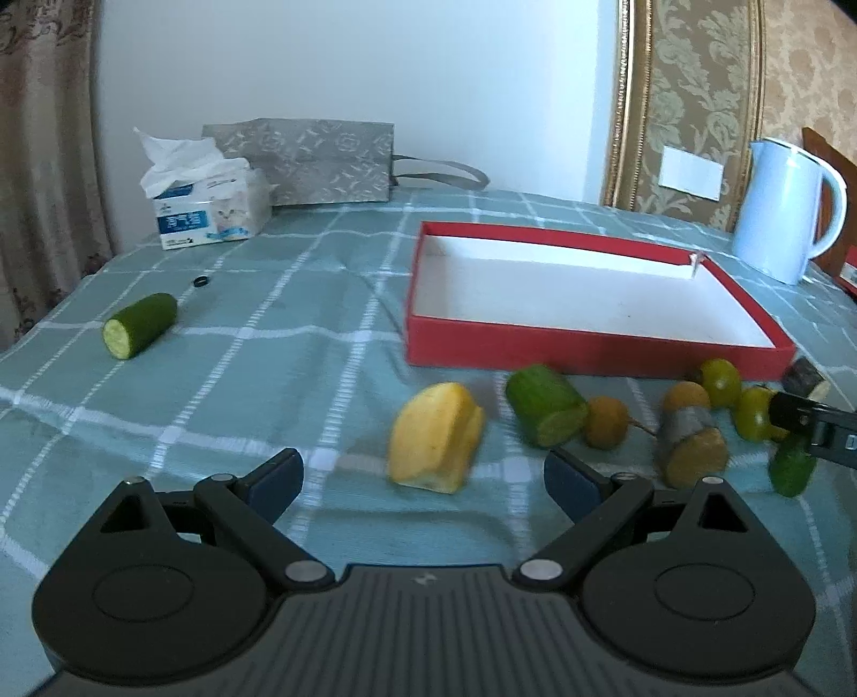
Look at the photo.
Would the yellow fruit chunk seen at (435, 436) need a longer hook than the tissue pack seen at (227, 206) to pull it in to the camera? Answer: no
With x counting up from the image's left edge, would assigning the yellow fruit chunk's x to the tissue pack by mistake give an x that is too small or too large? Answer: too large
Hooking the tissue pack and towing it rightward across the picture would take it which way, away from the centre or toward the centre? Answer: toward the centre
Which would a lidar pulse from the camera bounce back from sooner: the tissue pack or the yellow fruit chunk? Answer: the yellow fruit chunk
